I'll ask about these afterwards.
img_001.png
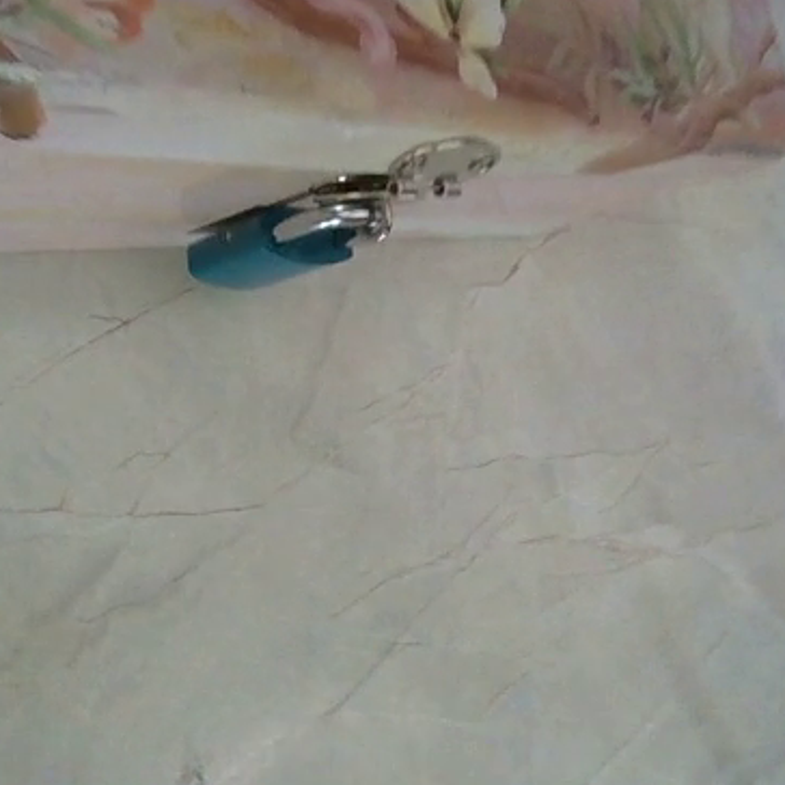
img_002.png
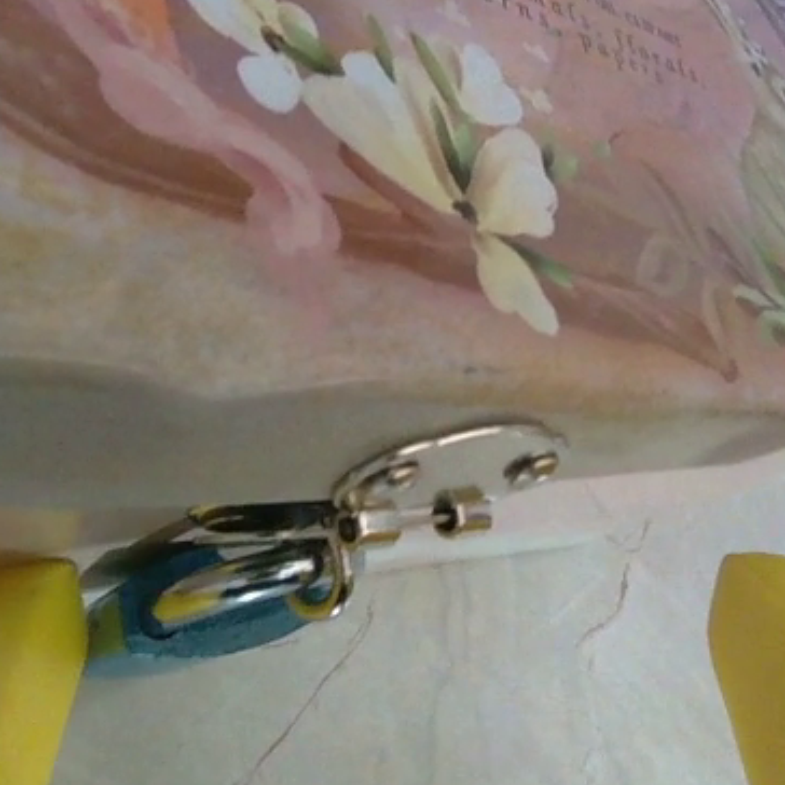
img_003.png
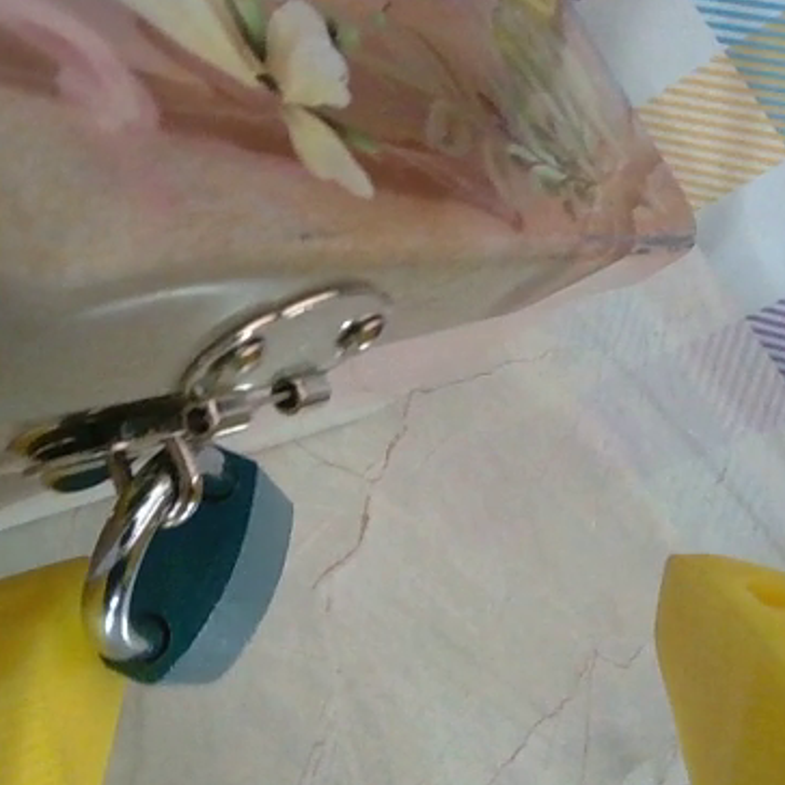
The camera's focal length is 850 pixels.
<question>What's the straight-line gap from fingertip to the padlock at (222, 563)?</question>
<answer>approximately 0.022m</answer>
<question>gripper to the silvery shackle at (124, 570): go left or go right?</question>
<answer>left</answer>
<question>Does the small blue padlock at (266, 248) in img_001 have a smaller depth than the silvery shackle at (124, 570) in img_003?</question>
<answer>no</answer>
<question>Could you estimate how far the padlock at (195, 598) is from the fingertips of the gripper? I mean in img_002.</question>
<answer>approximately 0.021m</answer>
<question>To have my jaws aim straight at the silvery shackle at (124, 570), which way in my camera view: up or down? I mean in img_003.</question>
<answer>up</answer>
